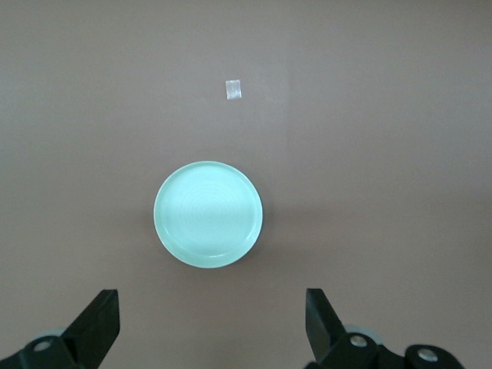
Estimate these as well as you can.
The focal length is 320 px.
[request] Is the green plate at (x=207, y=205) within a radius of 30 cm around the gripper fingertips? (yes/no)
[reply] No.
